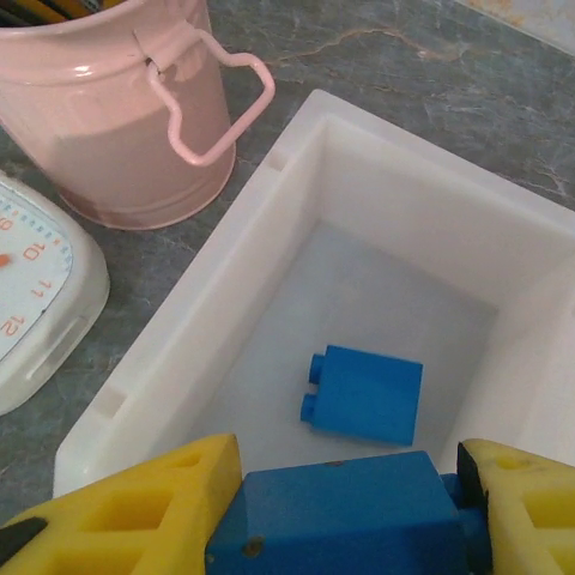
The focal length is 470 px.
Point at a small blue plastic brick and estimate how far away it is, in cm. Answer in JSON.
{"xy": [338, 527], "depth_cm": 6.6}
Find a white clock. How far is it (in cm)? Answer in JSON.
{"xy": [14, 300], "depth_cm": 17.8}
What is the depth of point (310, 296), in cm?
22.0
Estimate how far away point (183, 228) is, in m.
0.23
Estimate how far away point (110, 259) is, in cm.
21.9
